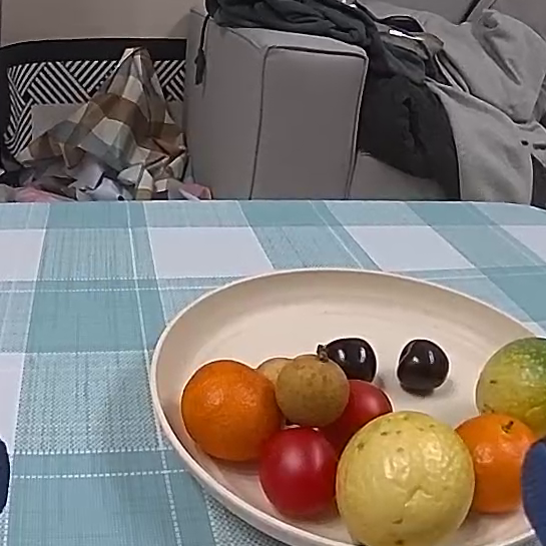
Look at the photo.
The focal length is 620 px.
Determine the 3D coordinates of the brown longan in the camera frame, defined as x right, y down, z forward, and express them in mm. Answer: (17, 49, 215)
